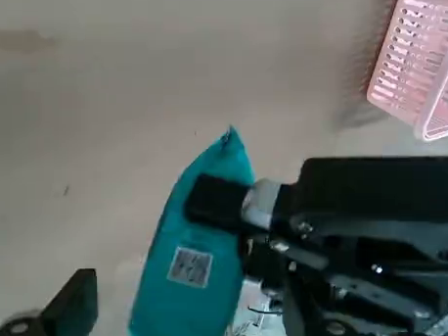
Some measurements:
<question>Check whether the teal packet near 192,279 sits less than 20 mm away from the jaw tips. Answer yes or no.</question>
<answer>Yes</answer>
